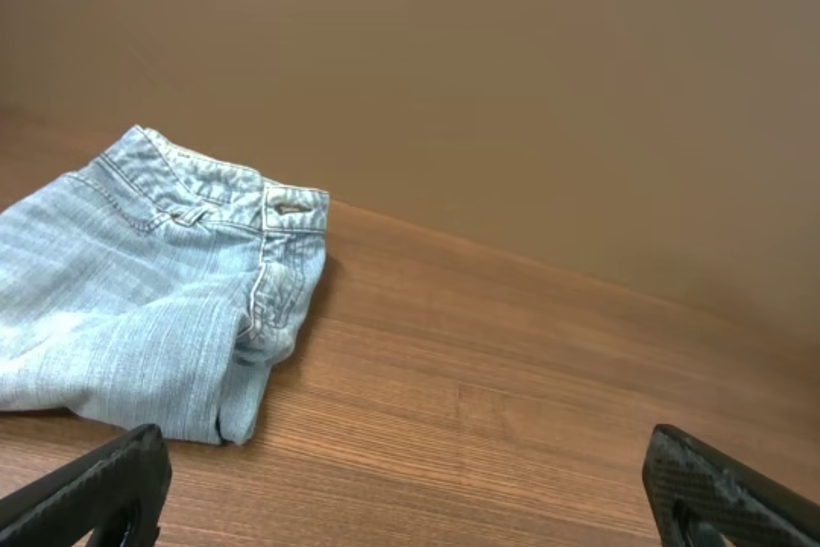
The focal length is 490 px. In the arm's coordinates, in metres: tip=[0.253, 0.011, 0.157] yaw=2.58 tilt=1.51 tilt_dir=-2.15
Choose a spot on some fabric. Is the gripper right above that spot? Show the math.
Fabric: pixel (70, 312)
Where the gripper would land: below the picture
Gap right in the picture ≈ -0.171 m
Gap up in the picture ≈ 0.180 m
Picture right, in the arm's axes = (cos(yaw), sin(yaw)) = (cos(2.58), sin(2.58)) = (-0.846, 0.533)
Picture up, in the arm's axes = (-sin(yaw), cos(yaw)) = (-0.533, -0.846)
Move = gap right * picture right + gap up * picture up = -0.171 * (-0.846, 0.533) + 0.180 * (-0.533, -0.846) = (0.049, -0.243) m
New position = tip + move = (0.253, 0.011) + (0.049, -0.243) = (0.302, -0.232) m
Length of the move = sqrt(0.049^2 + (-0.243)^2) = 0.248 m
Lined up (within 0.02 m)? 0.248 >= 0.02, so no
